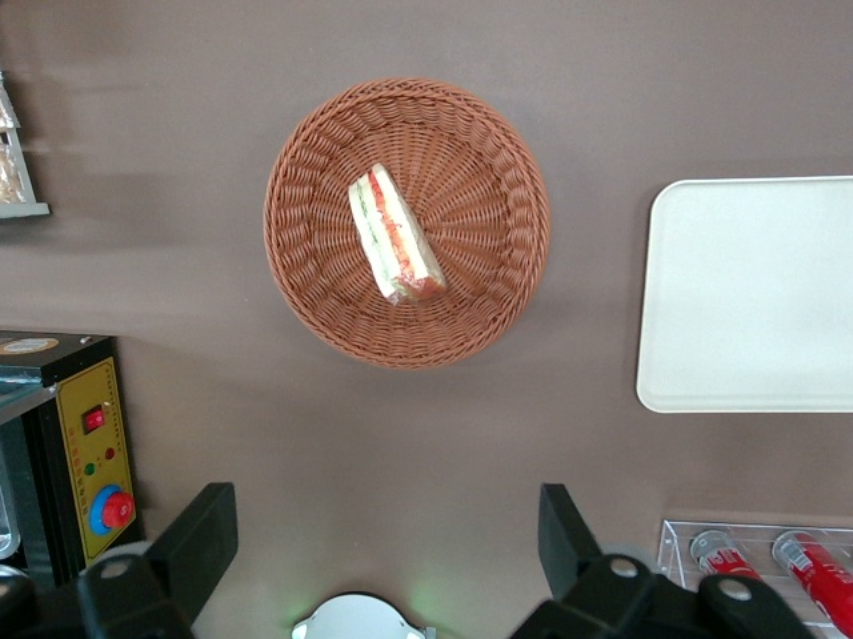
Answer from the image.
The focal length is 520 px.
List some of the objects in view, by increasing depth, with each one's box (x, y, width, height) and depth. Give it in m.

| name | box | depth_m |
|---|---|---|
| wrapped sandwich | [349, 164, 97, 141] | 0.469 |
| brown wicker basket | [264, 79, 285, 290] | 0.552 |
| black and yellow machine | [0, 331, 143, 261] | 0.562 |
| white rectangular tray | [637, 176, 216, 237] | 0.573 |
| clear plastic bin | [658, 521, 195, 118] | 0.646 |

